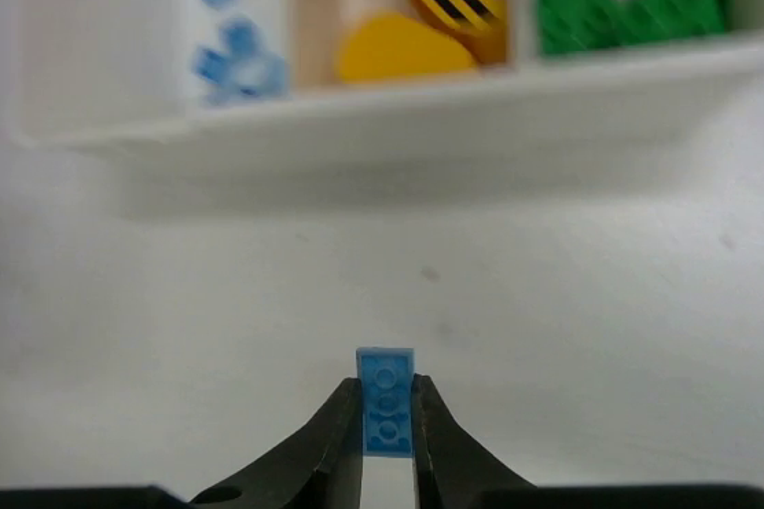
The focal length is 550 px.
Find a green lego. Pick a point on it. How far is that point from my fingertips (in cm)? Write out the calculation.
Where the fingertips would meet: pixel (389, 389), depth: about 14.9 cm
Green lego: pixel (584, 18), depth: about 20.9 cm
Ahead = object depth - fingertip depth = 20.9 - 14.9 = 6.0 cm
Right of the fingertips: about 7.4 cm
Down from the fingertips: about -13.6 cm
Total distance = sqrt(ahead^2 + right^2 + down^2) = sqrt(6.0^2 + 7.4^2 + (-13.6)^2) = 16.6 cm
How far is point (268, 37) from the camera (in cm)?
28.8
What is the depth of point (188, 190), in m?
0.31
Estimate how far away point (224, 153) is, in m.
0.22
